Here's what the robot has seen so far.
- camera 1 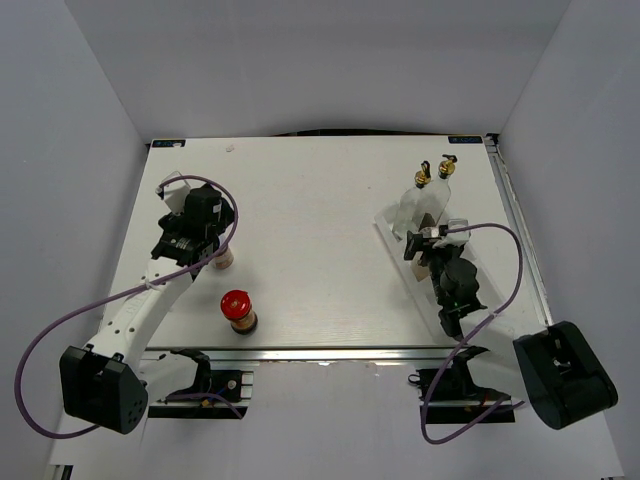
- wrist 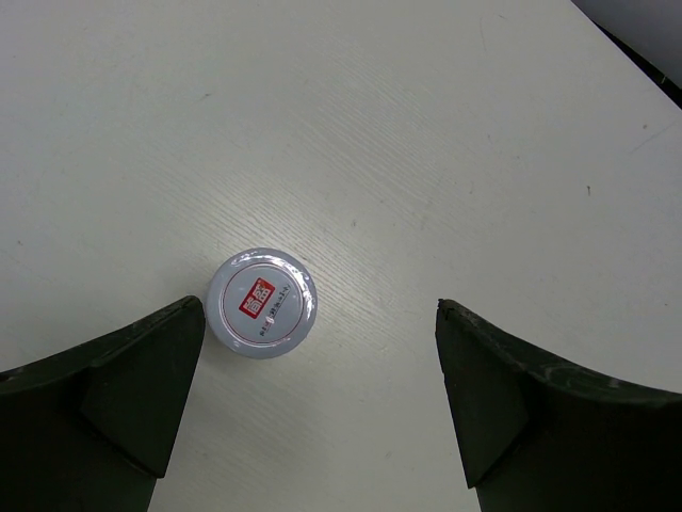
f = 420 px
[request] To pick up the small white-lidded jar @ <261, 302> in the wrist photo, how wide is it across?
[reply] 5.9cm.
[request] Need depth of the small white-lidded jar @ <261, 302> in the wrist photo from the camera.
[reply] 22.7cm.
